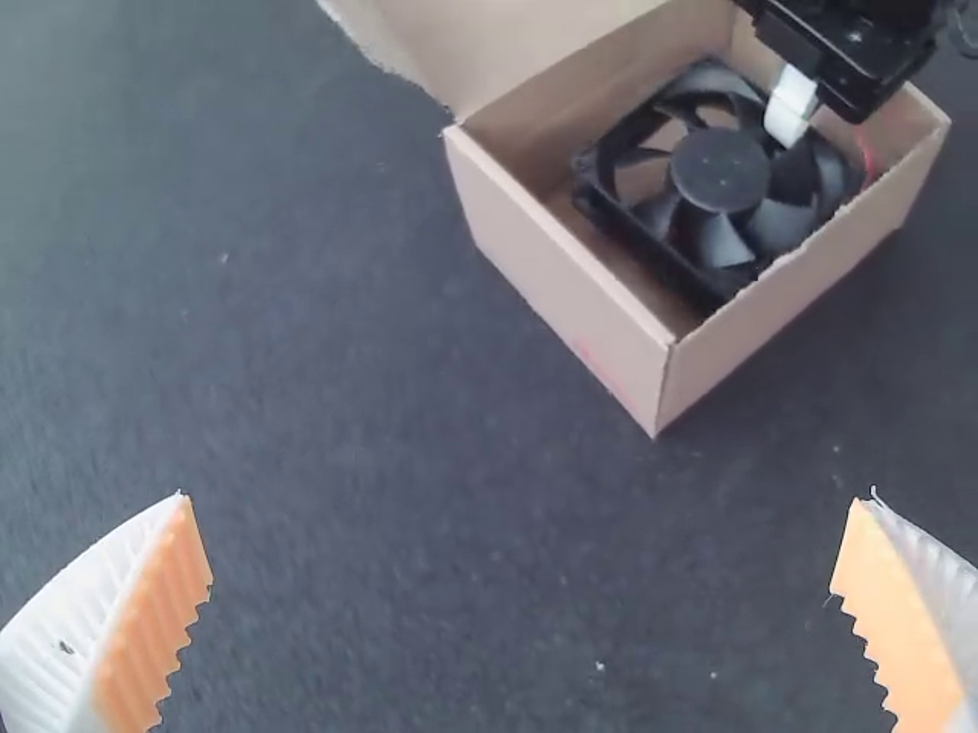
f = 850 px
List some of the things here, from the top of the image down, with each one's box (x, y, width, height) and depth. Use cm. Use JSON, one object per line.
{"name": "cardboard box", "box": [322, 0, 627, 437], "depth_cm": 32.9}
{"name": "black cooling fan", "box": [573, 58, 290, 255], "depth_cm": 32.2}

